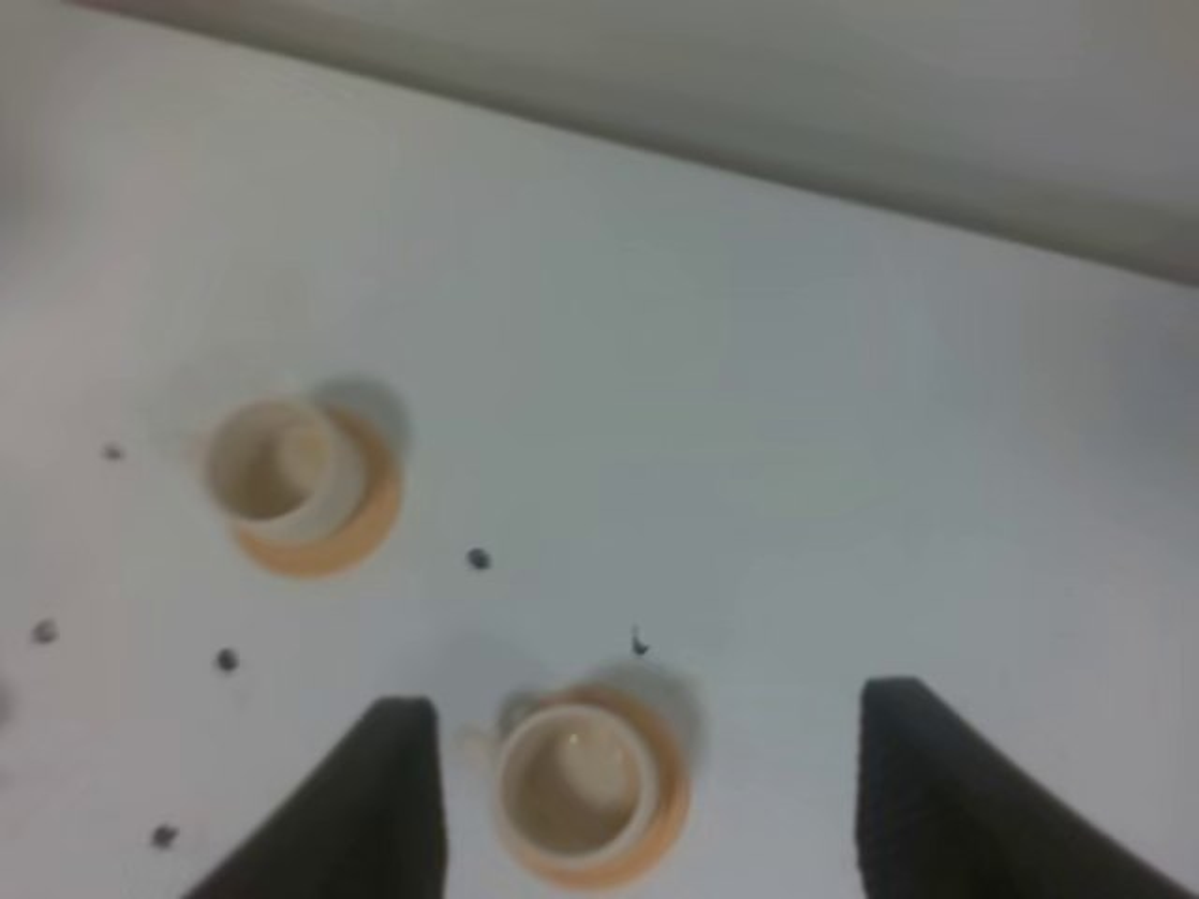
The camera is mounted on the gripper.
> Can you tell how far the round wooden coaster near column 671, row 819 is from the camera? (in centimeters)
approximately 42.4cm
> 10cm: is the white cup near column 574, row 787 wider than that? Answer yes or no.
no
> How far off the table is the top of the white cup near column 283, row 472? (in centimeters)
approximately 4.7cm
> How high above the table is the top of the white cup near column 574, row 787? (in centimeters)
approximately 4.5cm
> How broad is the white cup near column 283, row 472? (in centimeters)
approximately 6.0cm
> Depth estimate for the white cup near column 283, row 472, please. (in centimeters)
approximately 45.9cm
